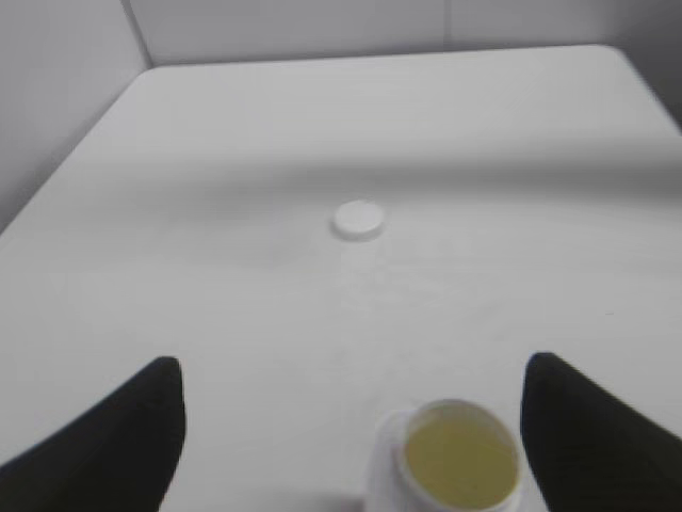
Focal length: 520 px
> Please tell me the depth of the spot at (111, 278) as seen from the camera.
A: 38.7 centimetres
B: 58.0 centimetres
A
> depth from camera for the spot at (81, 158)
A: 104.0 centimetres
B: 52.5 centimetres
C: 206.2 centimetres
B
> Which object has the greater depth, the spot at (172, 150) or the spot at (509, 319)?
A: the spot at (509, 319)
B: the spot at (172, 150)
B
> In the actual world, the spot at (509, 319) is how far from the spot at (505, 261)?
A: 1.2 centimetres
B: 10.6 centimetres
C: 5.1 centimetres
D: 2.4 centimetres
C
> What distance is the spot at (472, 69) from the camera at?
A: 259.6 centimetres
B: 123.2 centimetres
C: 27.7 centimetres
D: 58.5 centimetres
D
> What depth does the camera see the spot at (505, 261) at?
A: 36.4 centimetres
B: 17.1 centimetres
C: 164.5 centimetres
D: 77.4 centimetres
A
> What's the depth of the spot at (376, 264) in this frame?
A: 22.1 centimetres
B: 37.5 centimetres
B
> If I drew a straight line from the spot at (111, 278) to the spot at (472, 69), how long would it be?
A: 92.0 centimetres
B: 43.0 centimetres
B
